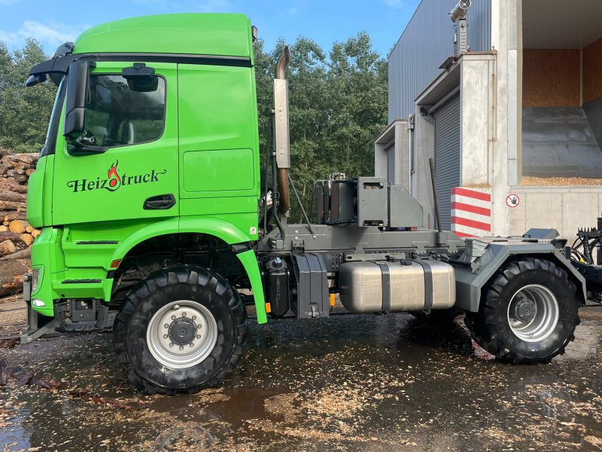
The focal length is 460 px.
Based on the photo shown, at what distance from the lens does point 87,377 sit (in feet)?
15.2

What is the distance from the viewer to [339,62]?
36.7 m

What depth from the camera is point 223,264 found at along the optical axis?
516cm

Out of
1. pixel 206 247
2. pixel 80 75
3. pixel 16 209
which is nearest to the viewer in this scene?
pixel 80 75

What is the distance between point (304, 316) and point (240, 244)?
98 centimetres

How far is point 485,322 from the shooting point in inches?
193

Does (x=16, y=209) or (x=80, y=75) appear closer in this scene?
(x=80, y=75)

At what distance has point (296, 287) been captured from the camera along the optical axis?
4.62 metres

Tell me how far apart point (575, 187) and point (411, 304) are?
23.3ft

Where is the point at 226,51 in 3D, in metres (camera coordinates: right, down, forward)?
(-0.70, -1.63, 4.29)

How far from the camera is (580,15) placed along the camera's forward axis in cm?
1457

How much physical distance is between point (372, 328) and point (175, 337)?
3158 mm

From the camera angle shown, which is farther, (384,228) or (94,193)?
(384,228)

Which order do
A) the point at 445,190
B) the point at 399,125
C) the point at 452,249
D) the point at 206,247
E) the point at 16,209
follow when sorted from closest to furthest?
the point at 206,247 < the point at 452,249 < the point at 16,209 < the point at 445,190 < the point at 399,125

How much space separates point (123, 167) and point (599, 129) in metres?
17.3

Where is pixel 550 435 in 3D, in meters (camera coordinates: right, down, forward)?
(1.81, 1.51, 3.32)

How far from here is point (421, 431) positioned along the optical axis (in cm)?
341

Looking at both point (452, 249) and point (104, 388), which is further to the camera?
point (452, 249)

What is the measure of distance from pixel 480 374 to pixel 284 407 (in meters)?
2.08

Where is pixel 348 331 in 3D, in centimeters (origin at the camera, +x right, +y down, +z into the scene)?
(65, 145, 633)

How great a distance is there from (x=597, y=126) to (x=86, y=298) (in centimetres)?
1777

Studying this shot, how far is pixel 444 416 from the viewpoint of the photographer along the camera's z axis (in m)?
3.63

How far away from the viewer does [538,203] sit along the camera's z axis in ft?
32.7
